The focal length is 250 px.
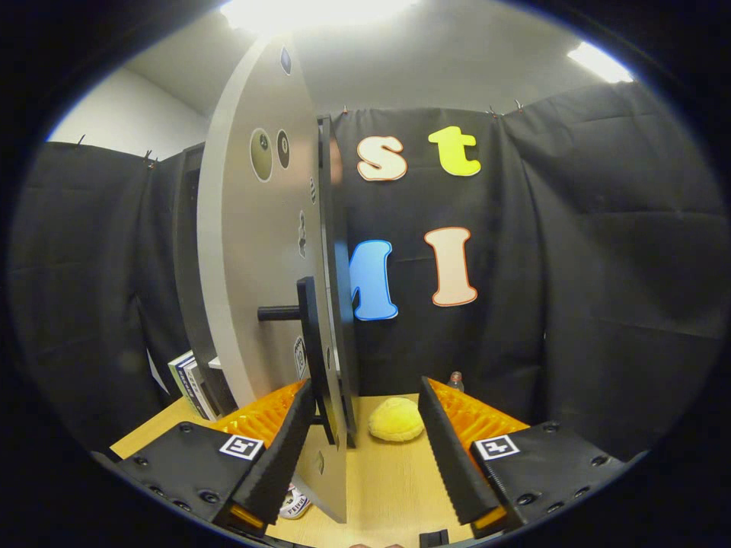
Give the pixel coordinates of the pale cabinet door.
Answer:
(245, 250)

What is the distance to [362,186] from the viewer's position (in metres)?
0.609

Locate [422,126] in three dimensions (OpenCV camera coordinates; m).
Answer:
(0.162, -0.503, 0.605)

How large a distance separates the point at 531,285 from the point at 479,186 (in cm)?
34.8

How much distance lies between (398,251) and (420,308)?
171 mm

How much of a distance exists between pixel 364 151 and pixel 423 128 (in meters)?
0.204

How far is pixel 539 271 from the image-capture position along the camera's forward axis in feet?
1.904

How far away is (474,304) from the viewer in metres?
0.600

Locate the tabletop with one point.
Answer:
(382, 486)

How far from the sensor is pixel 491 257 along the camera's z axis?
60.0 cm

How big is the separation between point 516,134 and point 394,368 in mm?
906

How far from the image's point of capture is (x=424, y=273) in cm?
60.5

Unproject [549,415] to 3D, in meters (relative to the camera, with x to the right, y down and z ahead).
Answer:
(0.563, 0.491, 0.483)

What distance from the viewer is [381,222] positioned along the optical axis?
1.994 feet

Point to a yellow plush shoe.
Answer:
(396, 418)

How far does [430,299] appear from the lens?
1.983 feet

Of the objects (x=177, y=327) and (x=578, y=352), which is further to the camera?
(x=177, y=327)

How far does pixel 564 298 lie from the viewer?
0.527 metres
